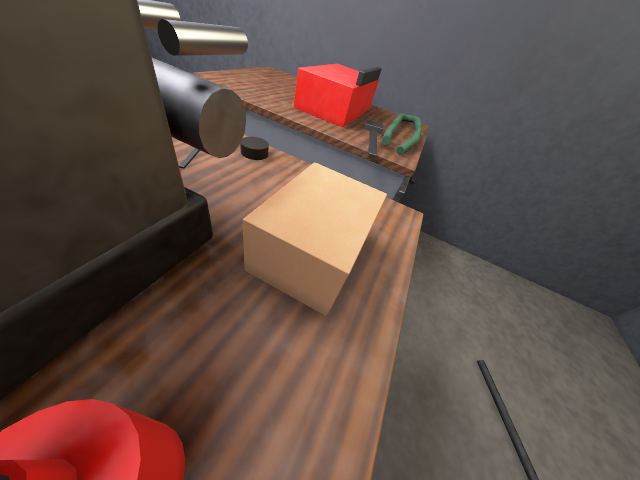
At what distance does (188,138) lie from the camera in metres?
0.360

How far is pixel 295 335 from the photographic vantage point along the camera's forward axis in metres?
0.413

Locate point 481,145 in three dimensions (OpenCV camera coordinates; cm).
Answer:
(114.0, -66.7, 158.5)

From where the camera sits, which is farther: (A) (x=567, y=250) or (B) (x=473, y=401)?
(A) (x=567, y=250)

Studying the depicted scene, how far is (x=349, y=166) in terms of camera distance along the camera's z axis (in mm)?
1136

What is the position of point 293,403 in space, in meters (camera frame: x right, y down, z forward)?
(-0.040, 0.250, 0.343)

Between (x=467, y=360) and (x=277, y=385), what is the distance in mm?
1475

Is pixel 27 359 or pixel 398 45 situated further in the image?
pixel 398 45

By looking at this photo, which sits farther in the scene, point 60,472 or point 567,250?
point 567,250

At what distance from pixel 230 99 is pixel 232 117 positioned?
28 mm

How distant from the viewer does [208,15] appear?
6.028 ft

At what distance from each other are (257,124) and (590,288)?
9.239ft

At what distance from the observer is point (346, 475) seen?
0.301 m

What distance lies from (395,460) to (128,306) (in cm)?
121.3

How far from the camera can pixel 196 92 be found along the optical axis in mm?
331

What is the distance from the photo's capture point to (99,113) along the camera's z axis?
24.5 centimetres

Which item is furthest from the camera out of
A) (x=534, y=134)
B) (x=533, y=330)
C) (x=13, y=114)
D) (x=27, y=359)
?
(x=533, y=330)

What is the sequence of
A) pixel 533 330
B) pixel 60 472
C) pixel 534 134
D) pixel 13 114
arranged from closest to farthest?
pixel 60 472
pixel 13 114
pixel 534 134
pixel 533 330

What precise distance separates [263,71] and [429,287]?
2015 millimetres

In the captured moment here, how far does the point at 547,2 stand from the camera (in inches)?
44.59

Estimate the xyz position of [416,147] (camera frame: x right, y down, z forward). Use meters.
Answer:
(0.520, -0.499, 1.210)

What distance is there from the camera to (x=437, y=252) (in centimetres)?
200.4

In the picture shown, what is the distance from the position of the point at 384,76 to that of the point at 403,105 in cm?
23.8
